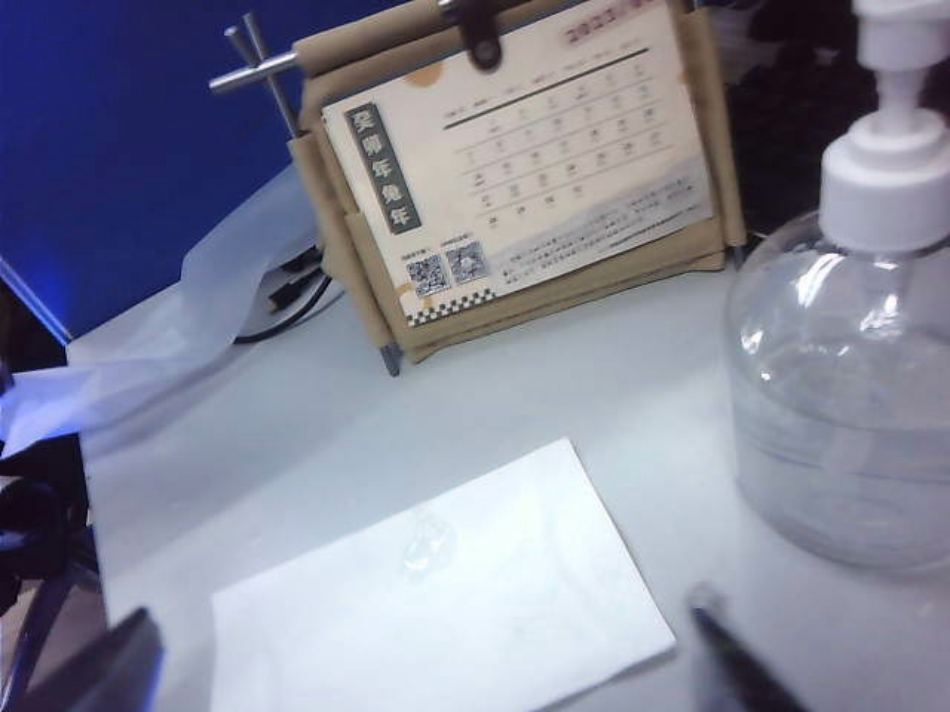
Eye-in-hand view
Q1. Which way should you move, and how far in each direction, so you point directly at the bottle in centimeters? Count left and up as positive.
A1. [-9.9, 0.1]

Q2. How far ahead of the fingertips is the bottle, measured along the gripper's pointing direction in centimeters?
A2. 9.6

